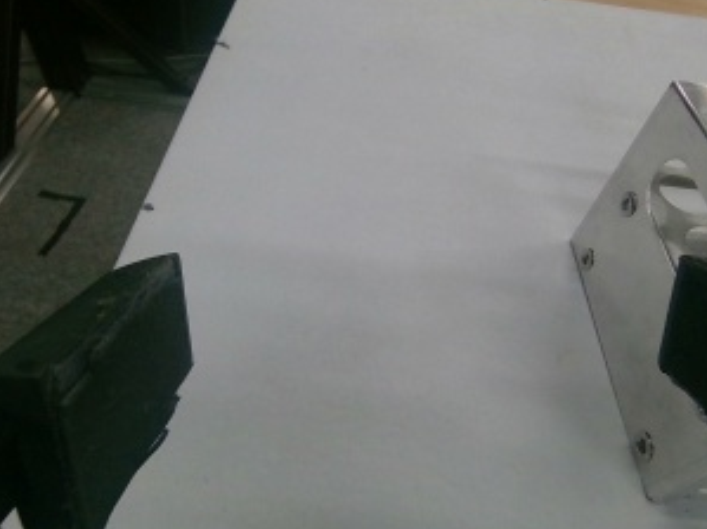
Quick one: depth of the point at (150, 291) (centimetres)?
7.7 cm
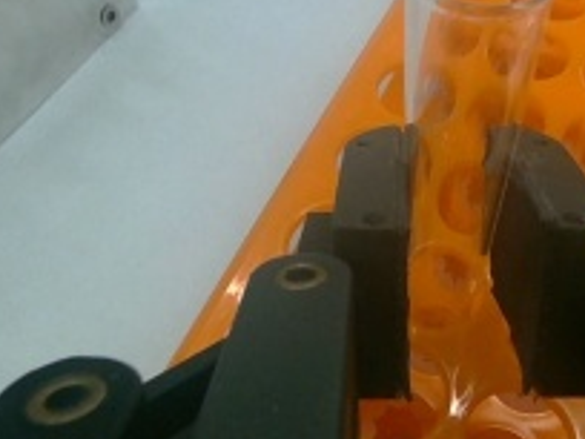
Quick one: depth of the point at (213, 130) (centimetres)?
20.9 cm
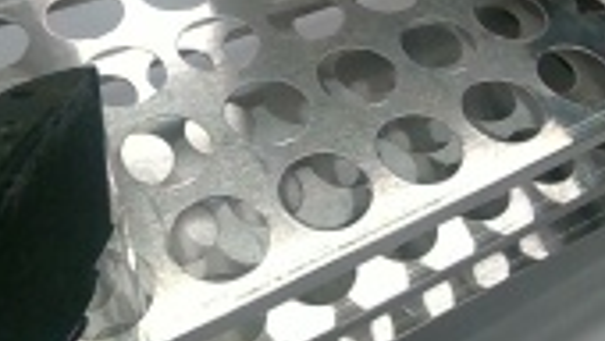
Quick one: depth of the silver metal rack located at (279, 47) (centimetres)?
17.5 cm
